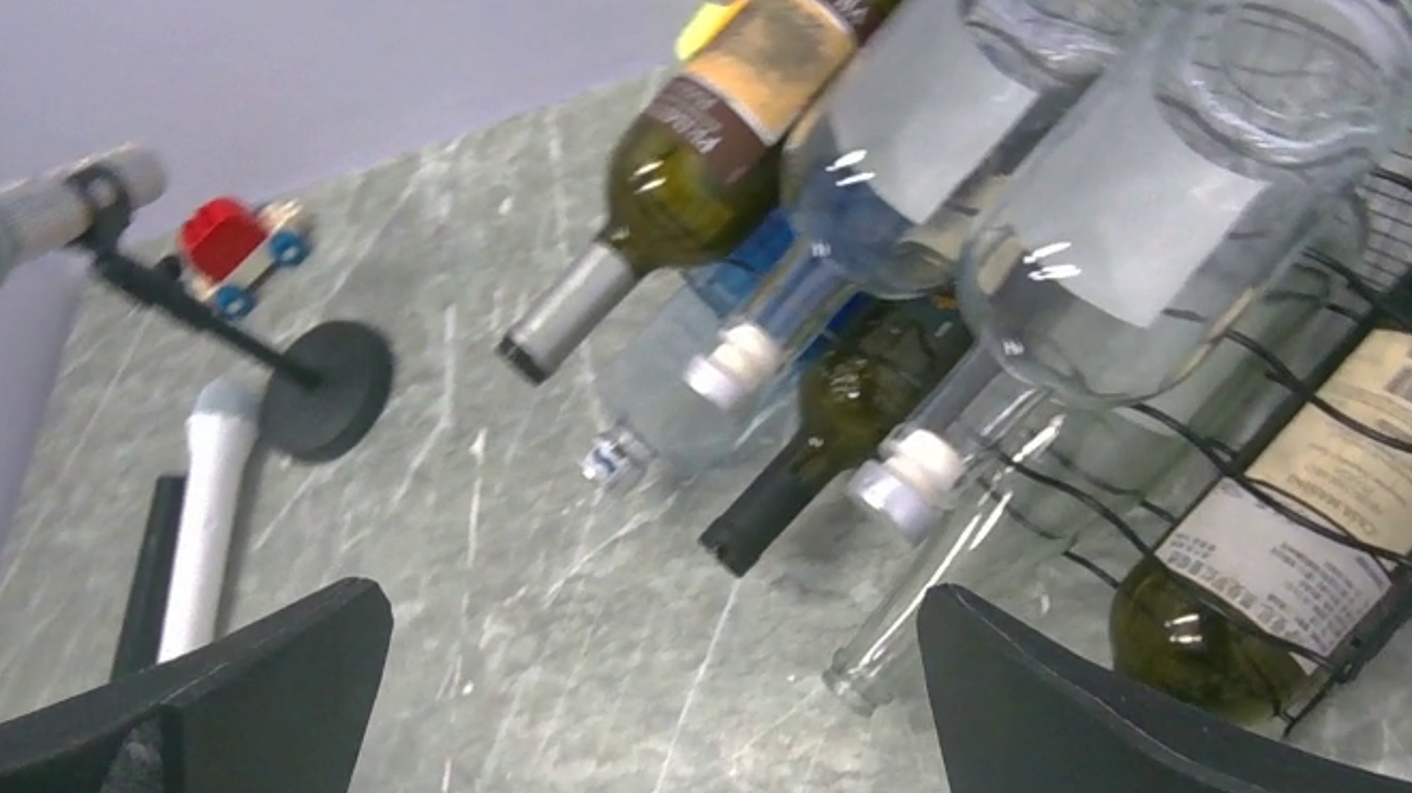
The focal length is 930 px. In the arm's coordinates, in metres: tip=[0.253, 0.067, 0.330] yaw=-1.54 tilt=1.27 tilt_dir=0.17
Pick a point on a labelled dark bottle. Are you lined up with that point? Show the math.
Labelled dark bottle: pixel (901, 343)
Going straight down, the gripper lands at: (960, 751)
Gap right in the picture ≈ 0.002 m
Gap up in the picture ≈ 0.178 m
Picture right, in the arm's axes = (cos(yaw), sin(yaw)) = (cos(-1.54), sin(-1.54)) = (0.031, -1.000)
Picture up, in the arm's axes = (-sin(yaw), cos(yaw)) = (1.000, 0.031)
Move = gap right × picture right + gap up × picture up = 0.002 × (0.031, -1.000) + 0.178 × (1.000, 0.031) = (0.178, 0.004) m
Target = tip + move = (0.253, 0.067) + (0.178, 0.004) = (0.431, 0.071) m
Length of the move = √(0.178² + 0.004²) = 0.178 m
Lined up (within 0.02 m)? 0.178 ≥ 0.02, so no
